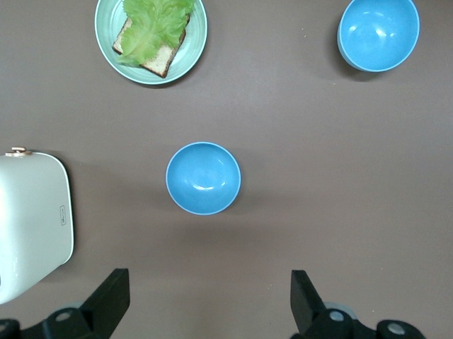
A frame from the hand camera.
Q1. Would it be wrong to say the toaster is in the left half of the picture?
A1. no

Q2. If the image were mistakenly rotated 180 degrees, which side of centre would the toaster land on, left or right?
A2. right

